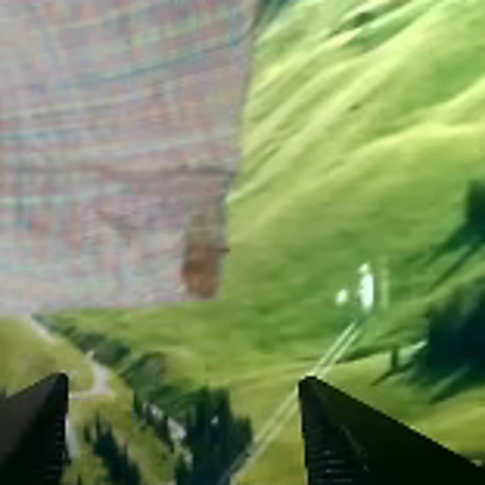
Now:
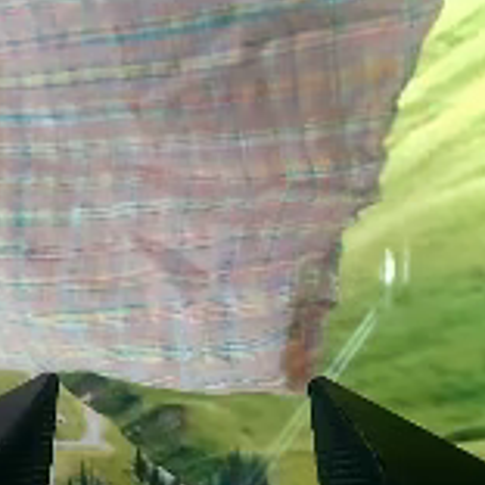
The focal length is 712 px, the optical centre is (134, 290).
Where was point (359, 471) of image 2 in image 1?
on the gripper
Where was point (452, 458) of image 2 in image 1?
on the gripper
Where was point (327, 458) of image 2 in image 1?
on the gripper
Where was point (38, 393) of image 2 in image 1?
on the gripper
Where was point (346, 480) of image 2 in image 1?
on the gripper
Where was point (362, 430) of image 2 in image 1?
on the gripper
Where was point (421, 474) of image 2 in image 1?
on the gripper
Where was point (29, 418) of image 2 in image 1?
on the gripper
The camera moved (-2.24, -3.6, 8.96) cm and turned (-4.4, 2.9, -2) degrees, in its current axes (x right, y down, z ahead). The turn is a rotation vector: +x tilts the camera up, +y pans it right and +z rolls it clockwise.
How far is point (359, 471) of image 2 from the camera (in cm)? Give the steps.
Match in image 1: it moves with the camera, so can't triangulate
Depth by eye ≈ 14.1 cm
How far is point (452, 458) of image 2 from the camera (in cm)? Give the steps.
Match in image 1: it moves with the camera, so can't triangulate
Depth by eye ≈ 11.9 cm
